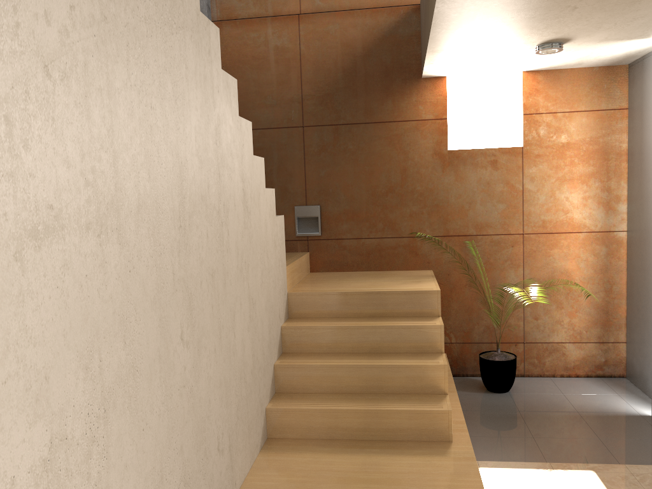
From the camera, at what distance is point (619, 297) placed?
15.1ft

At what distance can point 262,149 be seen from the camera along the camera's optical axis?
488cm

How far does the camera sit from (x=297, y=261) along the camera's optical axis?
436 centimetres

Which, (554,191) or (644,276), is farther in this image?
(554,191)

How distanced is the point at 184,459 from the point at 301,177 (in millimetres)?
3138

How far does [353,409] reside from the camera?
3176 mm

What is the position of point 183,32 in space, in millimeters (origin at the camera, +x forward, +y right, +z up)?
(2147, -541, 807)

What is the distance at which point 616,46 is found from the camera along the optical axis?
384 cm

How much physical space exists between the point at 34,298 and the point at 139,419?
0.63 m

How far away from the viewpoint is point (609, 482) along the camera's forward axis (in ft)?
9.75

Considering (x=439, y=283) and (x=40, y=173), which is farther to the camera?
(x=439, y=283)

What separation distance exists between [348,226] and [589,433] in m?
2.37

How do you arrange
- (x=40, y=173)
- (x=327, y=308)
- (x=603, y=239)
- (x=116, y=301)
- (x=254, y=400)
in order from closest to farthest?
1. (x=40, y=173)
2. (x=116, y=301)
3. (x=254, y=400)
4. (x=327, y=308)
5. (x=603, y=239)

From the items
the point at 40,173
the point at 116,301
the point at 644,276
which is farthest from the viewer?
the point at 644,276

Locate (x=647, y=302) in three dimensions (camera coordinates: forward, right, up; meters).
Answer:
(4.21, 2.39, -0.43)

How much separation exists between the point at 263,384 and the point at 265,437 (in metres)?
0.31

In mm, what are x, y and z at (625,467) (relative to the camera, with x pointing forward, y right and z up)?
(3127, 1659, -1232)

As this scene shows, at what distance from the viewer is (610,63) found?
4.40m

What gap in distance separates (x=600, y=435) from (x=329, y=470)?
6.22 feet

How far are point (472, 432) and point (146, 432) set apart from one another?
258 cm

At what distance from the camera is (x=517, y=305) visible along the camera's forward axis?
4.44 meters

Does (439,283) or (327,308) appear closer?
(327,308)

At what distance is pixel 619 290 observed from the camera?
4.60m
